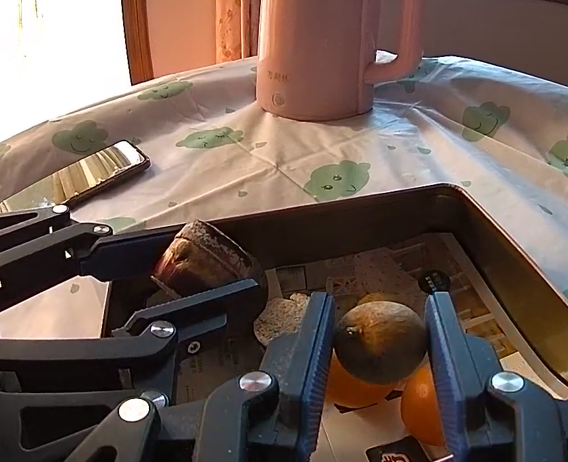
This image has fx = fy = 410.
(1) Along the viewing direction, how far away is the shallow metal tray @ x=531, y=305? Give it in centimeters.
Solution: 17.4
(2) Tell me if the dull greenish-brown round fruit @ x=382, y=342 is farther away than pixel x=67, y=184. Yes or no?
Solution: No
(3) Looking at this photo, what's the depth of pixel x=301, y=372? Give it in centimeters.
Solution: 8.7
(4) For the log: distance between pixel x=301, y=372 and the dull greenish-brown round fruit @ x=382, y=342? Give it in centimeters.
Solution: 3.0
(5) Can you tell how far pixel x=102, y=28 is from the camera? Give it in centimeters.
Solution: 93.9
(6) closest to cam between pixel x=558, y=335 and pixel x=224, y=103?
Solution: pixel x=558, y=335
